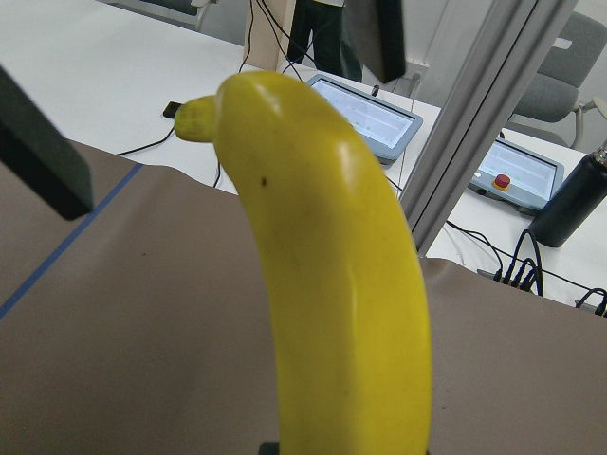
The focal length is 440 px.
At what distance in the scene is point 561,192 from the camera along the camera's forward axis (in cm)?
81.5

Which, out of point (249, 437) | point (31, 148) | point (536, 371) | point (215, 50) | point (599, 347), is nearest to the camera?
point (31, 148)

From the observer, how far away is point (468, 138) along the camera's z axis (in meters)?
0.464

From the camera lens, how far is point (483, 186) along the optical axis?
922mm

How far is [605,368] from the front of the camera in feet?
1.803

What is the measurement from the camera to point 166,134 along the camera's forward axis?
34.83 inches

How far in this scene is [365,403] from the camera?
0.104 m

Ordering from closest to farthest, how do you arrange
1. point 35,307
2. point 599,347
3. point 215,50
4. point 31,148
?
point 31,148 → point 35,307 → point 599,347 → point 215,50

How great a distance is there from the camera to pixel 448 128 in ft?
1.523

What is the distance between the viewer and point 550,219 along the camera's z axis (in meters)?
0.839

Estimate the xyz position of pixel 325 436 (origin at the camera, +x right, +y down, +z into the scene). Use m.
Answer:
(0.005, 0.051, 0.106)

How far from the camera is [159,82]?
101.2 centimetres

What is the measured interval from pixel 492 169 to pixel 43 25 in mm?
1148

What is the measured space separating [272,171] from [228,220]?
49.2 cm

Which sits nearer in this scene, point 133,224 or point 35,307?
point 35,307

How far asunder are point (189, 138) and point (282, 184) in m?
0.074

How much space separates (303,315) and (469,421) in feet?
1.439

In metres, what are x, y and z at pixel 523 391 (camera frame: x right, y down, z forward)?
(0.253, 0.191, 0.504)

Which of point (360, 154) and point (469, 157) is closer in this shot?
point (360, 154)

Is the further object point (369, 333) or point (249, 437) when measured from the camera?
point (249, 437)

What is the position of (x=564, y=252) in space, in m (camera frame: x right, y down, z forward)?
(0.517, 0.053, 0.865)

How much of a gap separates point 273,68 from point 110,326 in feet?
2.788

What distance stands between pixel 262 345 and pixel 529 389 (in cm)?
31.5
